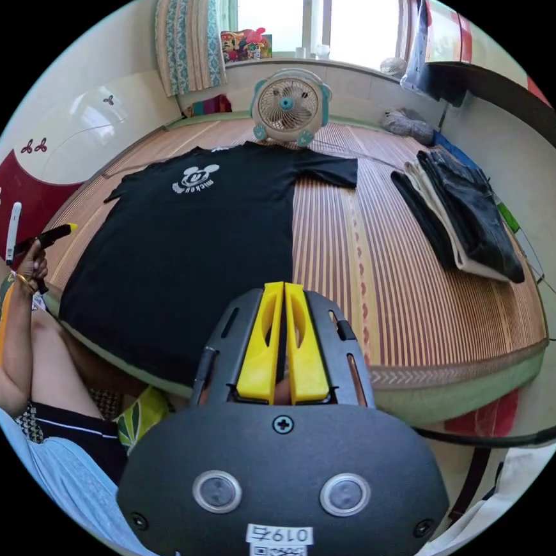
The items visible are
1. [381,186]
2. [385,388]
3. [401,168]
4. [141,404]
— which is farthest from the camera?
[401,168]

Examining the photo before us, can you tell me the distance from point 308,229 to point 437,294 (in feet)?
1.081

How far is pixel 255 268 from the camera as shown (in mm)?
346

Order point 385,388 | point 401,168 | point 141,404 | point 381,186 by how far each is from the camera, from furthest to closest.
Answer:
point 401,168
point 381,186
point 141,404
point 385,388

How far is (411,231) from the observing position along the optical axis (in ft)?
1.297

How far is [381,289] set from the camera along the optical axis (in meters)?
0.311

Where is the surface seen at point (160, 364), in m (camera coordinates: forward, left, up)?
(0.273, 0.223, -0.161)

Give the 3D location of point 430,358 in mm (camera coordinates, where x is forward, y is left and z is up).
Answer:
(233, -275, -142)

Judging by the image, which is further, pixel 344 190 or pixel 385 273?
pixel 344 190

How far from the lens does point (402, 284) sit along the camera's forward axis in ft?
1.032

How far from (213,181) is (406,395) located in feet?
2.429

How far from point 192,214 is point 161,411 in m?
0.543

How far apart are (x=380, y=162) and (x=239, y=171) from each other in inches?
24.57

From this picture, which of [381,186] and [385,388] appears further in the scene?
[381,186]

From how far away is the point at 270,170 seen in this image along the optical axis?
537 millimetres

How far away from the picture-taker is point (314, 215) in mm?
423

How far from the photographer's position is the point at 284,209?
1.415 ft

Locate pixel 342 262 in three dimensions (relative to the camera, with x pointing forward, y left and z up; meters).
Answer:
(0.348, -0.131, 0.032)

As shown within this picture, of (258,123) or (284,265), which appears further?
(258,123)

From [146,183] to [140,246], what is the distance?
414 millimetres

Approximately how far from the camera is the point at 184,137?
3.204ft

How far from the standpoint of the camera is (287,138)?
0.695m

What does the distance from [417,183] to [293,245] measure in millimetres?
494
